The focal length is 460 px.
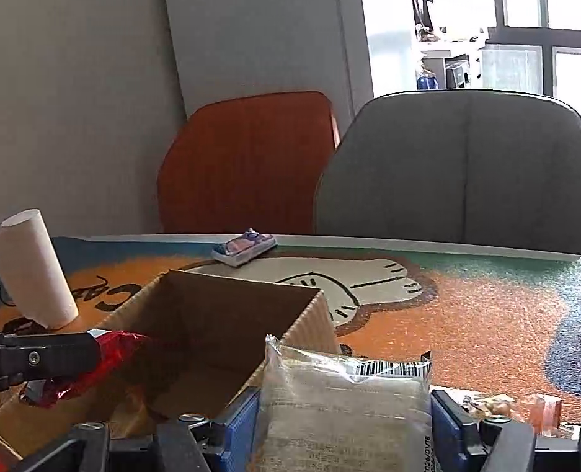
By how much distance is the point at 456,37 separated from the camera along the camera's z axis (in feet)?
8.802

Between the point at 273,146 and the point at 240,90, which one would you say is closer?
the point at 273,146

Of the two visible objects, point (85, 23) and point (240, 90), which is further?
point (240, 90)

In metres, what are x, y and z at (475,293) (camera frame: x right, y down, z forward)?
(0.193, 0.058, 0.453)

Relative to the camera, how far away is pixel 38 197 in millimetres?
904

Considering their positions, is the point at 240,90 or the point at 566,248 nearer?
the point at 566,248

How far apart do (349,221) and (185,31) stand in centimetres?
74.2

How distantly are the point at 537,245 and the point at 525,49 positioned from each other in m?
2.697

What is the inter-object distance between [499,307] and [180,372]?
0.315 metres

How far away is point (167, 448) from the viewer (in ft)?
0.267

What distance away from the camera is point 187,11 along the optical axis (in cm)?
109.0

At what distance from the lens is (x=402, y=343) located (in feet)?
1.324

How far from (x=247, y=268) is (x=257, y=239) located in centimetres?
5.6

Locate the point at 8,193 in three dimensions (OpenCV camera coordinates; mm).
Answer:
(-592, -104, 835)

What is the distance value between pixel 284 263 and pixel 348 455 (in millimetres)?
472

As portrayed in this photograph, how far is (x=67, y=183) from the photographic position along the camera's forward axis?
96.8 centimetres

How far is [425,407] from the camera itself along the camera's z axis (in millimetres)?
120

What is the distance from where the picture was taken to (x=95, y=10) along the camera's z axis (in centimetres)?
95.7

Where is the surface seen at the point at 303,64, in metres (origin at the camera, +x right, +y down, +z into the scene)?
(0.022, -0.399, 1.026)

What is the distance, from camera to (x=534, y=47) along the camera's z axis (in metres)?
2.628

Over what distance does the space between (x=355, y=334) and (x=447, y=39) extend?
2.810 metres

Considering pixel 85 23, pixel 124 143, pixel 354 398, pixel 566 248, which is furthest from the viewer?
pixel 124 143

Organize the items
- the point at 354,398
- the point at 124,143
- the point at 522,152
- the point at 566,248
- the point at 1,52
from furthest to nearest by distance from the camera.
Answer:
the point at 124,143
the point at 1,52
the point at 522,152
the point at 566,248
the point at 354,398
